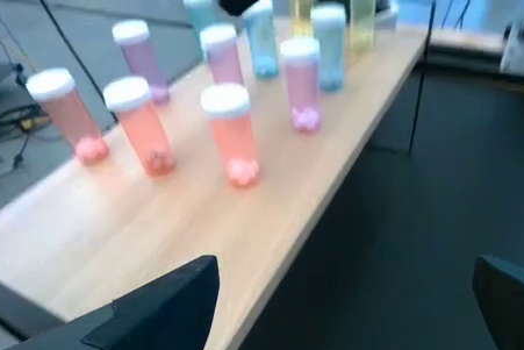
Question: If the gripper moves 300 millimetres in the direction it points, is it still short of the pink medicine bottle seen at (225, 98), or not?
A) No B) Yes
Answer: A

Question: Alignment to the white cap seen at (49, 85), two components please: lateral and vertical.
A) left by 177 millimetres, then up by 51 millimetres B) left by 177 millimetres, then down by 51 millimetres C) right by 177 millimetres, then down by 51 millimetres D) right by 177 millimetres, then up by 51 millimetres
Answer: A

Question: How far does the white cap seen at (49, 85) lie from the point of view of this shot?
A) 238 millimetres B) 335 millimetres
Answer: A

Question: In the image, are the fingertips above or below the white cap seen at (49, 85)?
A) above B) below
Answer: B

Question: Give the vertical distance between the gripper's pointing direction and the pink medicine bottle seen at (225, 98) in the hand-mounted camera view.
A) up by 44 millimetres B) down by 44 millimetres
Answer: A

